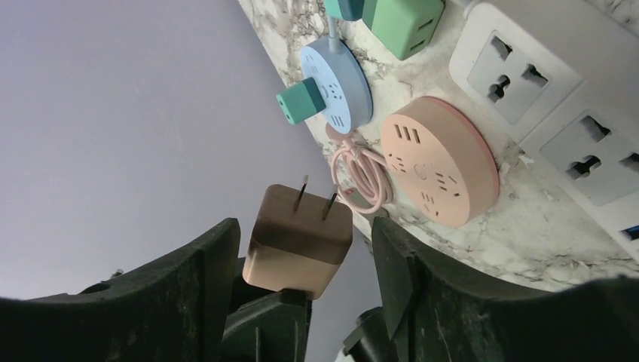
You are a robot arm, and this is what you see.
**Question:** Drawing a vertical line through the teal plug, how many of the pink round socket at 439,160 and the teal plug lie strictly to its right in the picture: none or one?
**Answer:** One.

**Question:** Which half of the picture would contain the pink round socket at 439,160, right or left, after a flip that keeps the top and bottom edges where they are?
**Answer:** Left.

**Question:** If the photo is trimmed a little at a time from the bottom, which of the pink round socket at 439,160 or the teal plug gets cut off first?
**Answer:** The pink round socket.

